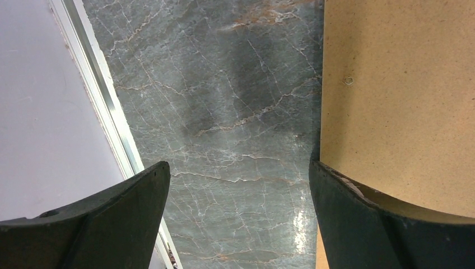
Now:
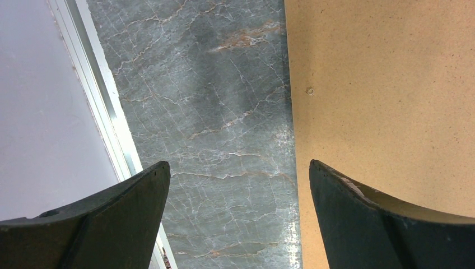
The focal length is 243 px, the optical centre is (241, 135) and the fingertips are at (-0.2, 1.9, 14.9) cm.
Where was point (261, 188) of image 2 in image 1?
[279, 195]
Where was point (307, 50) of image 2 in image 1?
[350, 24]
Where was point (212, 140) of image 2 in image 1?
[222, 139]
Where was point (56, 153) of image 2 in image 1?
[48, 144]
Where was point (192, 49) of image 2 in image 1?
[200, 26]
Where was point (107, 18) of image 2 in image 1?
out of view
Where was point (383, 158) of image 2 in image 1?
[434, 170]
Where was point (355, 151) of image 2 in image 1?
[398, 159]
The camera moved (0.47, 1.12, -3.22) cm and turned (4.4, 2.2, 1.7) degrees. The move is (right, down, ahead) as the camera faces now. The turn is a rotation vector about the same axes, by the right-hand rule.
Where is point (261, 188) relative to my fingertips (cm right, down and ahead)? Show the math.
Same point in image 1: (279, 195)
Lens distortion: small
Without the rotation = (279, 195) rotated by (-4.4, -2.2, -1.7) degrees = (272, 214)
Shift in y = 214 - 188 = 26 px
Pixels from centre = 214 - 135 = 79 px
Depth = (focal length * move down - pixels from centre * move ahead) / shift = (243 * 1.12 - 79 * (-3.22)) / 26 = (272.16 - (-254.38)) / 26 = 526.54 / 26 = 20.3 cm
Right of the camera = (x - centre x) * depth / focal length = (261 - 241) * 20.3 / 243 = 1.7 cm
Down from the camera = (y - centre y) * depth / focal length = (188 - 135) * 20.3 / 243 = 4.4 cm
From the fingertips = (right, down, depth) - fingertips = (1.7, 4.4, 20.3) - (-0.2, 1.9, 14.9) = (1.9, 2.5, 5.4) cm
Would closing now pinch that exact spot? no
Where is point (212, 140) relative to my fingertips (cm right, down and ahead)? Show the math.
Same point in image 1: (222, 139)
Lens distortion: small
Without the rotation = (222, 139) rotated by (-4.4, -2.2, -1.7) degrees = (213, 158)
Shift in y = 158 - 140 = 18 px
Pixels from centre = 158 - 135 = 23 px
Depth = (focal length * move down - pixels from centre * move ahead) / shift = (243 * 1.12 - 23 * (-3.22)) / 18 = (272.16 - (-74.06)) / 18 = 346.22 / 18 = 19.2 cm
Right of the camera = (x - centre x) * depth / focal length = (212 - 241) * 19.2 / 243 = -2.3 cm
Down from the camera = (y - centre y) * depth / focal length = (140 - 135) * 19.2 / 243 = 0.4 cm
From the fingertips = (right, down, depth) - fingertips = (-2.3, 0.4, 19.2) - (-0.2, 1.9, 14.9) = (-2.1, -1.5, 4.3) cm
Would closing now pinch that exact spot? no
